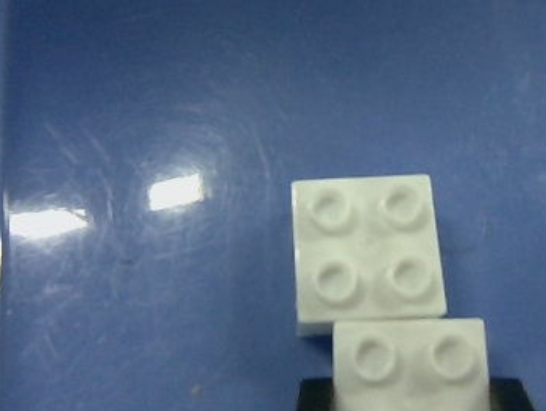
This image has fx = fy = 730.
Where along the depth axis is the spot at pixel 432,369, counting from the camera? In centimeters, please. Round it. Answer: Around 15 centimeters.
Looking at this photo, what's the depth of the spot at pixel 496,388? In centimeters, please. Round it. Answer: Around 15 centimeters.
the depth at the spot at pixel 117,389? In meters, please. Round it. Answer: Around 0.17 meters.
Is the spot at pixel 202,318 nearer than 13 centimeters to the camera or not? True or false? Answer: False.
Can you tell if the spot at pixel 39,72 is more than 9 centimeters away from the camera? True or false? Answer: True.
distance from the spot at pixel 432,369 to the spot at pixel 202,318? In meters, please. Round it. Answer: Around 0.06 meters.
